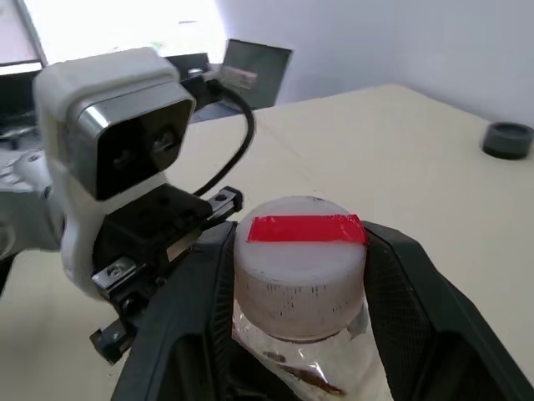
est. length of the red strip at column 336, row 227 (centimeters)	3.1
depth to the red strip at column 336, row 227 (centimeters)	9.1
